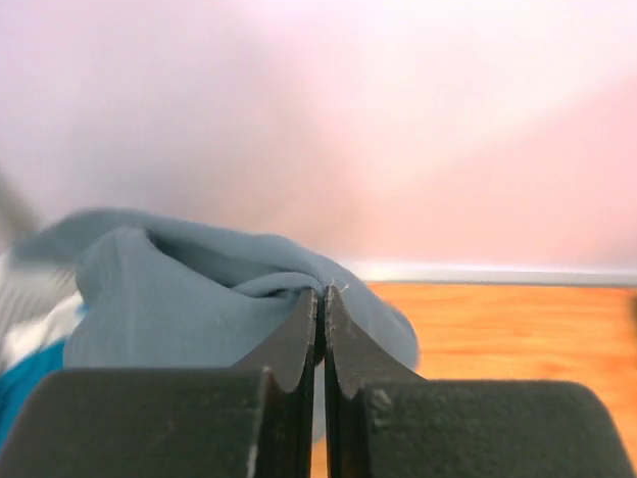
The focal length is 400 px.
[request] What distance is the spot at pixel (562, 15) from the camera at (inches)? Digits only.
[reply] 13
[request] Can you see whether the spot at pixel (458, 159) or the spot at pixel (136, 41) is farther from the camera?
[reply] spot at pixel (458, 159)
[request] Taking depth into account, what's the distance between the spot at pixel (562, 15) and the spot at pixel (45, 291) (inches)? Digits only.
[reply] 26
